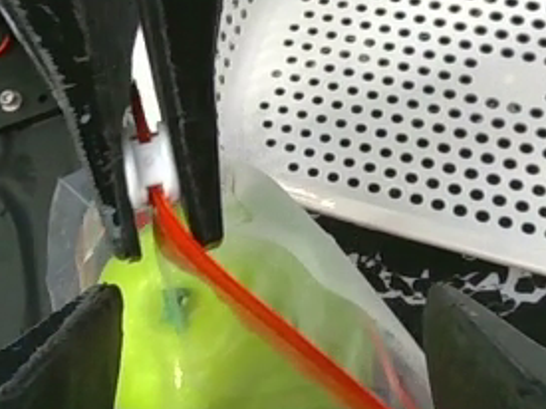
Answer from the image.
depth to the spot at (308, 90):
46cm
camera range to the spot at (318, 261):
20cm
the spot at (94, 304) z distance from camera:
13cm
viewer distance to the spot at (310, 78):
46cm
